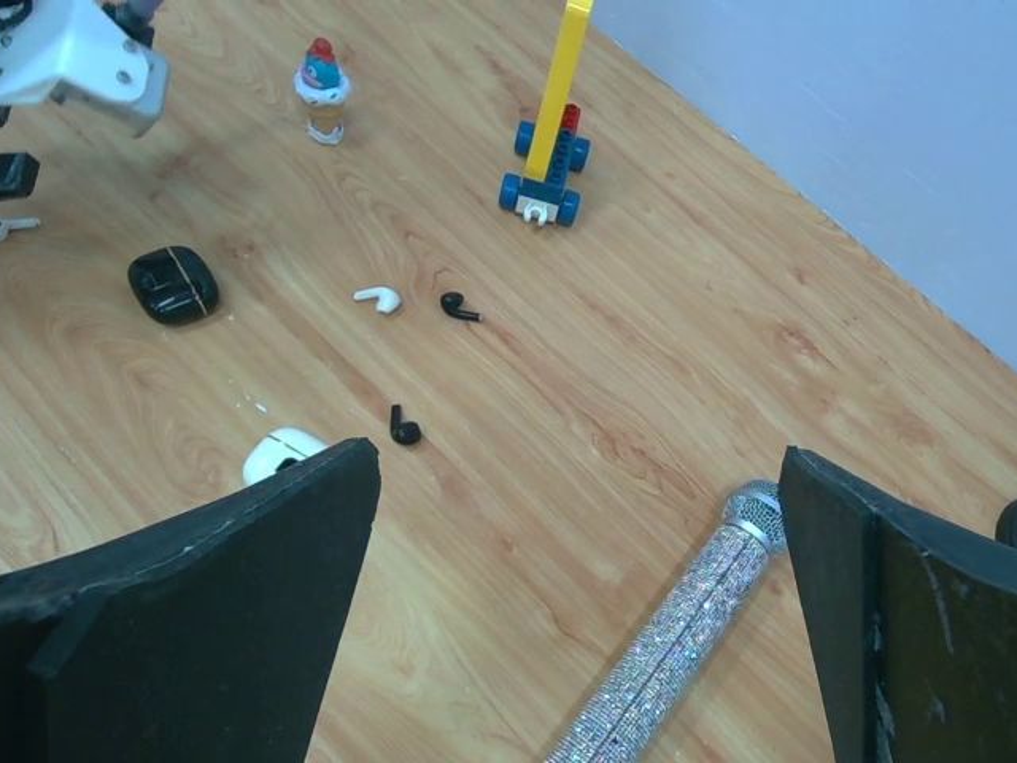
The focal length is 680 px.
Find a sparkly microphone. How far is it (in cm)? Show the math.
Location: (684, 628)
Endpoints: (651, 616), (707, 656)
Apparent size = √((707 − 651)² + (656 − 616)²) = 69 px
Actual size ≈ 3.8 cm
Depth = focal length × actual size ÷ apparent size = 680 × 3.8 ÷ 69 = 37.4 cm
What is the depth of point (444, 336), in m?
0.483
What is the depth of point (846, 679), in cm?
10.9
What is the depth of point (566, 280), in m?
0.535
